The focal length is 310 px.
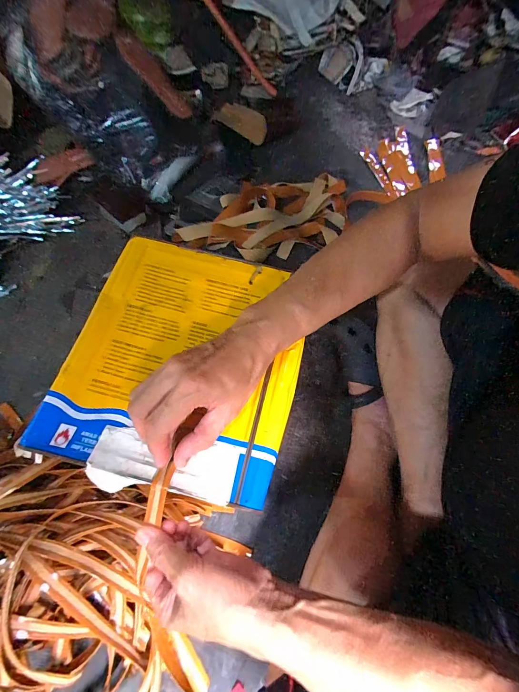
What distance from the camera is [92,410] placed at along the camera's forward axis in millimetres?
299

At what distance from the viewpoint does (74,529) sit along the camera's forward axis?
1.208 ft

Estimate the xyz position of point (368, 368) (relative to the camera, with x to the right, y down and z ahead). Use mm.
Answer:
(174, 35, 499)

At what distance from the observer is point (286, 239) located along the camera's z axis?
0.639 m

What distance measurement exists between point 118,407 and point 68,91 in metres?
0.855

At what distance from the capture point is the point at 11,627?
316 millimetres

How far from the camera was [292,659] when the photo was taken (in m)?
0.225

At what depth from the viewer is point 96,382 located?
1.009 feet

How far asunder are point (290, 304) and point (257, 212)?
438 mm

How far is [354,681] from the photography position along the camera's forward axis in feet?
0.729

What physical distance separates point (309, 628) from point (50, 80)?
1080mm

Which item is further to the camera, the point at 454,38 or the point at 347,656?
the point at 454,38

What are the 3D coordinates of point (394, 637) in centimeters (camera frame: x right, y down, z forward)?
(10.3, 22.2, 23.7)

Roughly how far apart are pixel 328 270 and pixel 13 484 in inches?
18.21

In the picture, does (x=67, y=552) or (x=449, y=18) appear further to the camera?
(x=449, y=18)

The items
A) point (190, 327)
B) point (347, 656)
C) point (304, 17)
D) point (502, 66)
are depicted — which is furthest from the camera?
point (304, 17)

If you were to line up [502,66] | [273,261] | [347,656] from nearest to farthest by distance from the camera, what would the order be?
[347,656] → [273,261] → [502,66]

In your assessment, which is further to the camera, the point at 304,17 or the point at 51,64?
the point at 304,17

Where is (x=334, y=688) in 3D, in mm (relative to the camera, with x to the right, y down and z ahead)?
(53, 244, 222)

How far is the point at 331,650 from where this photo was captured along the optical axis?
22.6 cm

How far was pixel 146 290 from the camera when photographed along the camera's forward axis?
35.4 cm

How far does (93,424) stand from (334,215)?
65.3 centimetres

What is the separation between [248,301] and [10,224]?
0.648 meters
